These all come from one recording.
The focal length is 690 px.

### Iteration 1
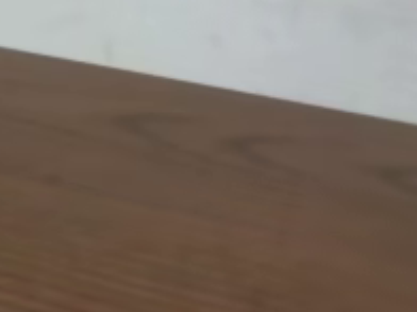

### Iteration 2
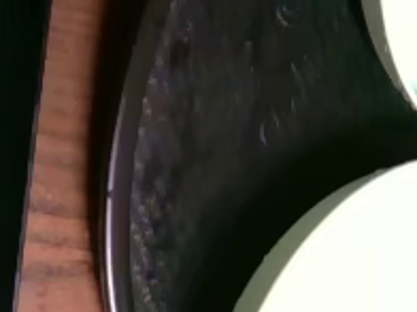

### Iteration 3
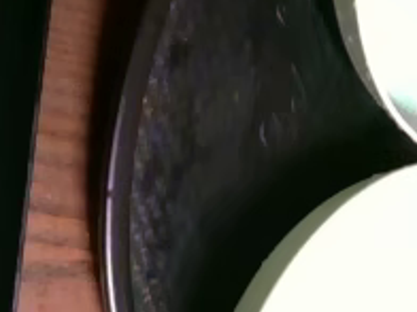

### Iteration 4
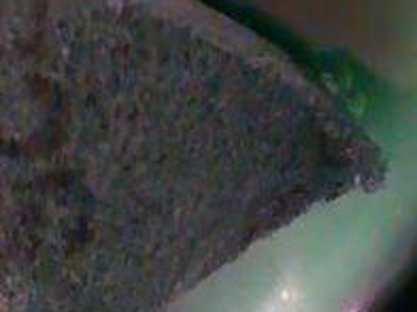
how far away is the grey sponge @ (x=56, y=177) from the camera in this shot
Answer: Approximately 7.4cm
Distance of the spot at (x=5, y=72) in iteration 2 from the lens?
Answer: Approximately 17.5cm
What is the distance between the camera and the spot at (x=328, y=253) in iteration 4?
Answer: Approximately 10.4cm
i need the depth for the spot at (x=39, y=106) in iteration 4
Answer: Approximately 7.2cm
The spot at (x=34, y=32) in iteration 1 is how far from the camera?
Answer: Approximately 59.8cm
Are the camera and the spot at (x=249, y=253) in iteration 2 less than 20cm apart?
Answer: No
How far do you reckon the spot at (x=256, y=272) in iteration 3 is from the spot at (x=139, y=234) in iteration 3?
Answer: Approximately 5.1cm
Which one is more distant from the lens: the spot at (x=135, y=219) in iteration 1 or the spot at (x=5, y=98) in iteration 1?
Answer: The spot at (x=5, y=98) in iteration 1
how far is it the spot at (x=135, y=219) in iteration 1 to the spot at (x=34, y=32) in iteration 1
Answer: Approximately 25.1cm
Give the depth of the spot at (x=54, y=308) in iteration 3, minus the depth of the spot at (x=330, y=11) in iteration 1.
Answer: -38.2cm
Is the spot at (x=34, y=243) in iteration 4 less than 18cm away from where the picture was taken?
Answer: Yes
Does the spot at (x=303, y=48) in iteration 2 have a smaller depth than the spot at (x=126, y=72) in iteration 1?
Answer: Yes
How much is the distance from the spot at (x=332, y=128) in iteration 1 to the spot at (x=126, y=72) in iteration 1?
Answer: Approximately 17.8cm
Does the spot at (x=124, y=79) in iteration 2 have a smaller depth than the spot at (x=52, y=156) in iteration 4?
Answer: No
